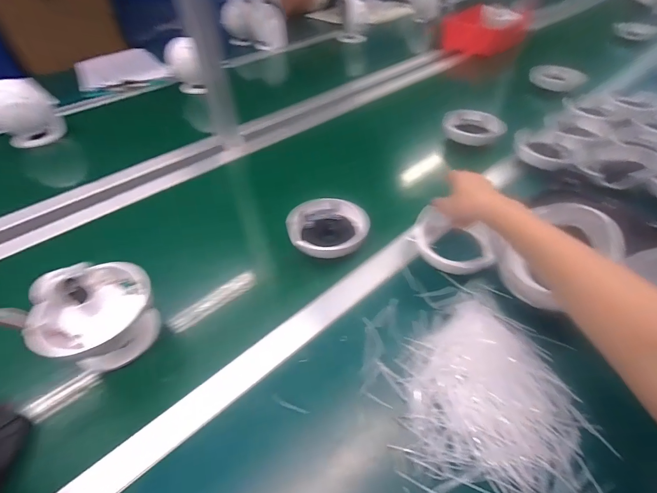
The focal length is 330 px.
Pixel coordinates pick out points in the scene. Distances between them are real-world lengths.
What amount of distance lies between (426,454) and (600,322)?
0.201 metres

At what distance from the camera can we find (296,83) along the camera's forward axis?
134.1 centimetres

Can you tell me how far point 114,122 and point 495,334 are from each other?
102.7 centimetres

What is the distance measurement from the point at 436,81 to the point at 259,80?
66.7cm

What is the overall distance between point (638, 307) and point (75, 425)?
62.5cm

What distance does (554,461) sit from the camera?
325 mm

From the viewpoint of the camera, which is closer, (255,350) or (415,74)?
(255,350)

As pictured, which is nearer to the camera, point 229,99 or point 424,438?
point 424,438

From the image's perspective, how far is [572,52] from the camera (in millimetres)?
1381

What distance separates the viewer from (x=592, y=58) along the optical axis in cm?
131.4

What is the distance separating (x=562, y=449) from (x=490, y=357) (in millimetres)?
103

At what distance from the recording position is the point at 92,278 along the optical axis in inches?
15.30

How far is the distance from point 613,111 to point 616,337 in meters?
0.719

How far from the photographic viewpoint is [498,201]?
373 mm

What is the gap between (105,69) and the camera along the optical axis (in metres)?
1.055

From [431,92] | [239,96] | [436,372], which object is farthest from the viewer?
[239,96]

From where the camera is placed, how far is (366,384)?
1.250ft

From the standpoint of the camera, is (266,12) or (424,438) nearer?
(424,438)

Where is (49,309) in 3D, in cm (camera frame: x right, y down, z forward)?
(-32.4, 7.3, 38.3)

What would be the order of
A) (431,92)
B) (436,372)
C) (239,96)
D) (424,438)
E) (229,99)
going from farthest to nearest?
(239,96)
(431,92)
(229,99)
(436,372)
(424,438)

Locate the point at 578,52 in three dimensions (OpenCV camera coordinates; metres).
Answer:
(1.032, -0.800, 1.360)

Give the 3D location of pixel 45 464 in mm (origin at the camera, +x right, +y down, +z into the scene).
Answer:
(-326, 251, 379)

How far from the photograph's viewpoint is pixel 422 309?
446 millimetres
